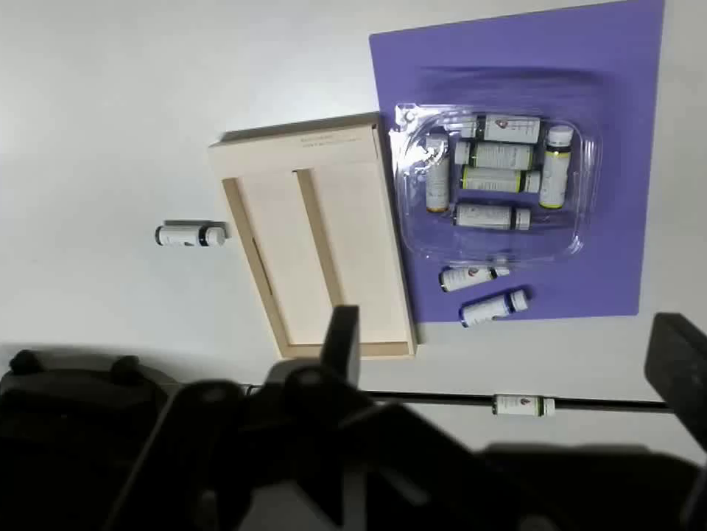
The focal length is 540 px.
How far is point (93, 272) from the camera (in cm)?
70.3
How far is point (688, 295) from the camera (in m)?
0.60
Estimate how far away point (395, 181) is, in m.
0.58
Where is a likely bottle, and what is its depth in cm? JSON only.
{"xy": [499, 127], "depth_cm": 51.6}
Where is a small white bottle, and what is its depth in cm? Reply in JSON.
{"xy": [509, 303], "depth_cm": 61.0}
